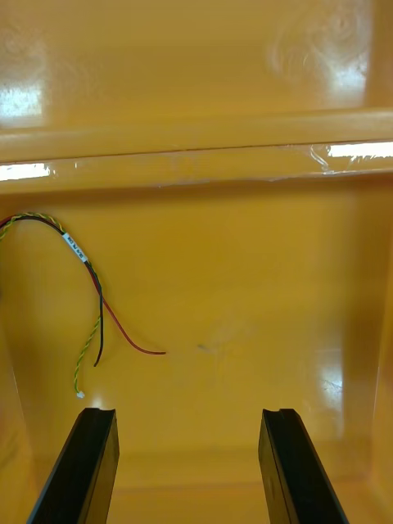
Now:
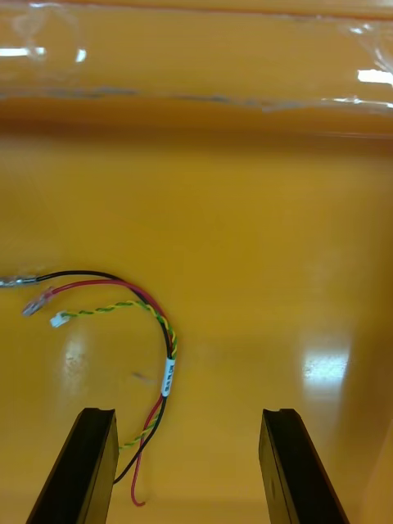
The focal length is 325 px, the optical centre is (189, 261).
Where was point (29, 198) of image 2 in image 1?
[131, 235]
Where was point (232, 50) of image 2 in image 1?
[255, 160]
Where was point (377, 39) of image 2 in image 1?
[312, 151]
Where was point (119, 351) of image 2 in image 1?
[188, 331]
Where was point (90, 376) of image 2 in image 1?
[169, 351]
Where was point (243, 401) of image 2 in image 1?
[274, 360]
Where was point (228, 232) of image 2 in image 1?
[252, 243]
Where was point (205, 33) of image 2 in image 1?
[244, 155]
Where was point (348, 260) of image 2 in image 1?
[328, 253]
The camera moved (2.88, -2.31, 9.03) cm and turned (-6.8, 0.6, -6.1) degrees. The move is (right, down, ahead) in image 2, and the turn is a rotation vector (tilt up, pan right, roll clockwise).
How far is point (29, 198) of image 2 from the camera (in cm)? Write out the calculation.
Match in image 1: (131, 235)
Lens distortion: small
With the camera's turn undone = (131, 235) rotated by (6.8, -0.6, 6.1) degrees = (132, 189)
Disparity in x = 132 − 29 = 103 px
Pixels from centre = 132 − 189 = -57 px
Depth = (focal length × move right − pixels from centre × move ahead) / disparity = (325 × 2.88 − (-57) × 9.03) / 103 = (936 − (-514.71)) / 103 = 1450.71 / 103 = 14.1 cm
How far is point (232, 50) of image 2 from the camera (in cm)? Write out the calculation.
Match in image 1: (255, 160)
Lens distortion: small
With the camera's turn undone = (255, 160) rotated by (6.8, -0.6, 6.1) degrees = (267, 124)
Disparity in y = 124 − 50 = 74 px
Pixels from centre = 124 − 261 = -137 px
Depth = (focal length × move down − pixels from centre × move ahead) / disparity = (325 × (-2.31) − (-137) × 9.03) / 74 = (-750.75 − (-1237.11)) / 74 = 486.36 / 74 = 6.6 cm
